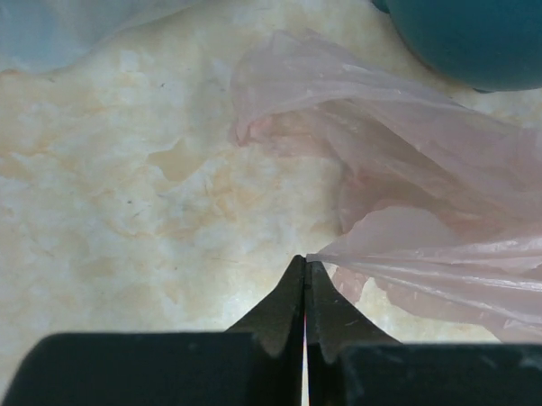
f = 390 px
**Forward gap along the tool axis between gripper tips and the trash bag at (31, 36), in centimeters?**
Around 14.7 centimeters to go.

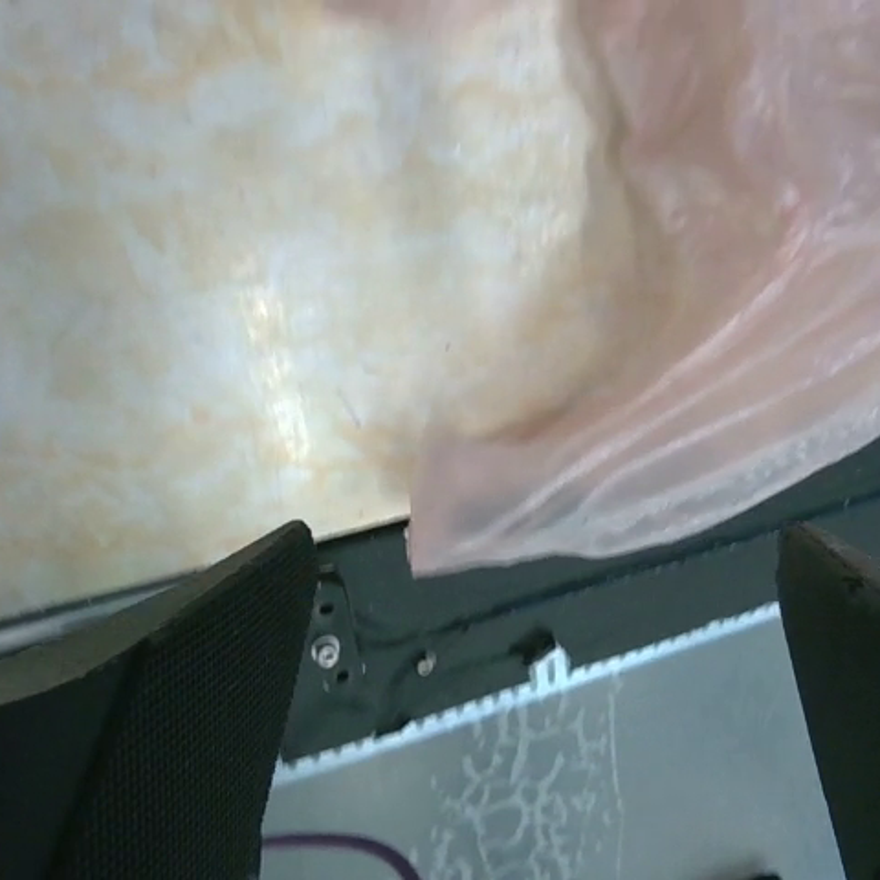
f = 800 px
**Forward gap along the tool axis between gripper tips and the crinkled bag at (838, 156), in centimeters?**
Around 20.4 centimeters to go.

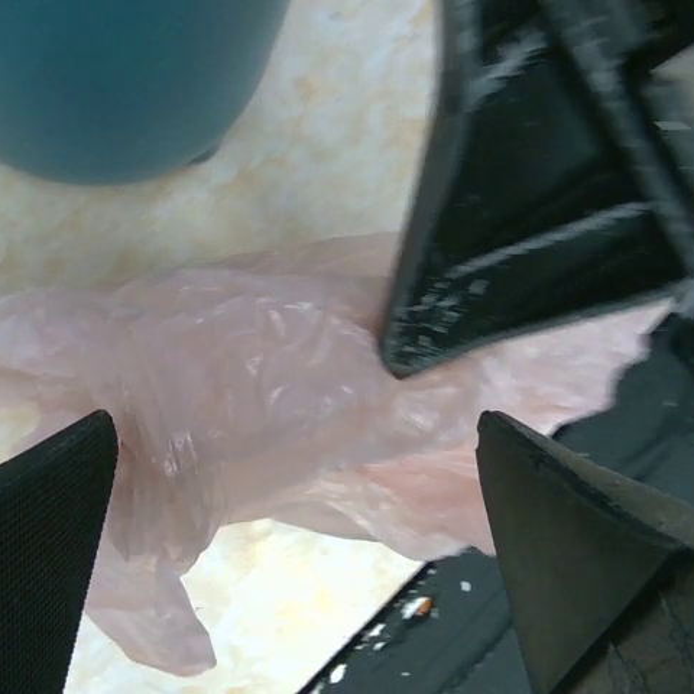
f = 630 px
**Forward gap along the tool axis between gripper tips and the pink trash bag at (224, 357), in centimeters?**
Around 2.9 centimeters to go.

